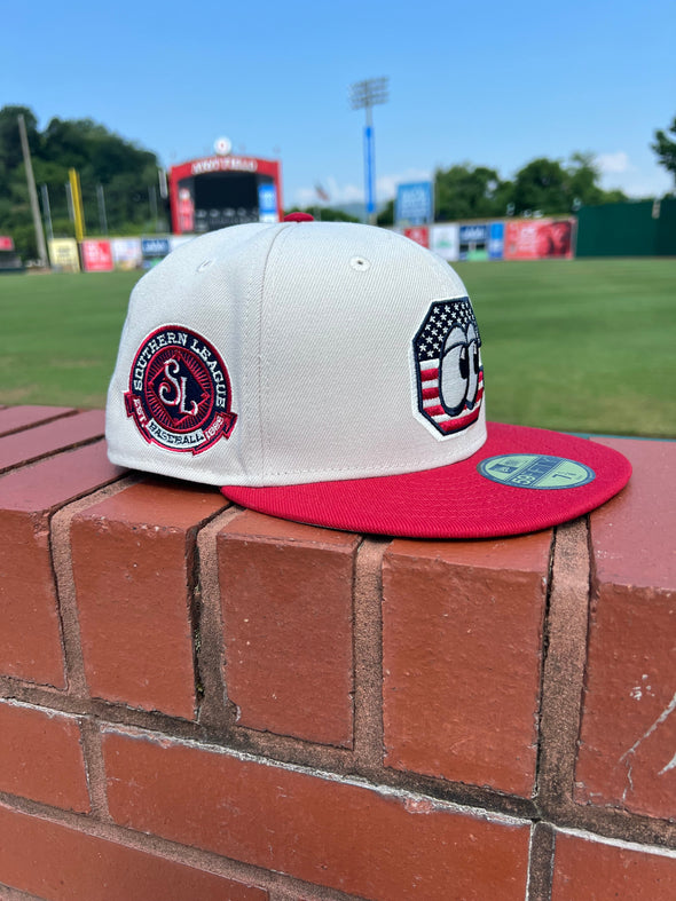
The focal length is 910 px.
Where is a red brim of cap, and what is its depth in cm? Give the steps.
Position in the image: (455, 491)
Edge pixels: (228, 498), (630, 474)
Size in pixels = sqrt((630 - 228)^2 + (498 - 474)^2) = 403 px
Physical size: about 18.1 cm
Depth = focal length * physical size / size in pixels = 910 * 18.1 / 403 = 40.9 cm
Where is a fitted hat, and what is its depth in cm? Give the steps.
Position in the image: (336, 389)
Edge pixels: (130, 311), (615, 490)
Size in pixels = sqrt((615 - 130)^2 + (490 - 311)^2) = 517 px
Physical size: about 25.0 cm
Depth = focal length * physical size / size in pixels = 910 * 25.0 / 517 = 44.0 cm
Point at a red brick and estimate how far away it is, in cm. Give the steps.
Position in the image: (463, 657)
Edge pixels: (463, 781), (465, 543)
Size in pixels = sqrt((465 - 463)^2 + (781 - 543)^2) = 238 px
Physical size: about 9.5 cm
Depth = focal length * physical size / size in pixels = 910 * 9.5 / 238 = 36.3 cm
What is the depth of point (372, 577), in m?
0.368
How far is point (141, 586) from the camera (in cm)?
40.5
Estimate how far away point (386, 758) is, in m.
0.389
